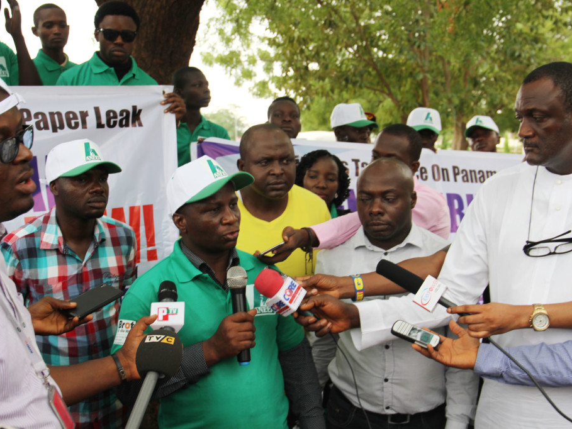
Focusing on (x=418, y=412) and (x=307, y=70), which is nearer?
(x=418, y=412)

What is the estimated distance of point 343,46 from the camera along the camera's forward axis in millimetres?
11136

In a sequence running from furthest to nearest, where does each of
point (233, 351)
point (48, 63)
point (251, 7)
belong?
point (251, 7) > point (48, 63) > point (233, 351)

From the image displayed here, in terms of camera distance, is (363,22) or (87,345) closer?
(87,345)

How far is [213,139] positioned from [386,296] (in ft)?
11.2

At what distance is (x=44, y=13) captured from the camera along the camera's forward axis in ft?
19.1

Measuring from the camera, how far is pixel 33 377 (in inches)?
71.9

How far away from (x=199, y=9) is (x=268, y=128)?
374 centimetres

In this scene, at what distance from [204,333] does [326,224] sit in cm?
129

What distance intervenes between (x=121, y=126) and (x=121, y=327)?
3.28m

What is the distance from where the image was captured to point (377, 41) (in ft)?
36.1

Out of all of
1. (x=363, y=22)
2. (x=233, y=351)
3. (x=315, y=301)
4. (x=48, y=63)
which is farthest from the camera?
(x=363, y=22)

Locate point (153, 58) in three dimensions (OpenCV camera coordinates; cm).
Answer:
(-175, -207, 710)

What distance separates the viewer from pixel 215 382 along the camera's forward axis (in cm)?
264

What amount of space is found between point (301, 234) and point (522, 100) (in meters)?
1.51

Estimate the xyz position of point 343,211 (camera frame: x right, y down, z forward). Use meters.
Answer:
(0.58, -0.03, 5.34)

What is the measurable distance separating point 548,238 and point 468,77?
11.9 meters

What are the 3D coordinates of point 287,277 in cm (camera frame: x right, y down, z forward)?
(1, 30, 257)

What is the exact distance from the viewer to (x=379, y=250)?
353cm

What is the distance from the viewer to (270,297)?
2.54m

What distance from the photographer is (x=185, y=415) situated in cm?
266

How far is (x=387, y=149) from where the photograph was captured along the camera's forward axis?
4866mm

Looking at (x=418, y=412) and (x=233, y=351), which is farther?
(x=418, y=412)
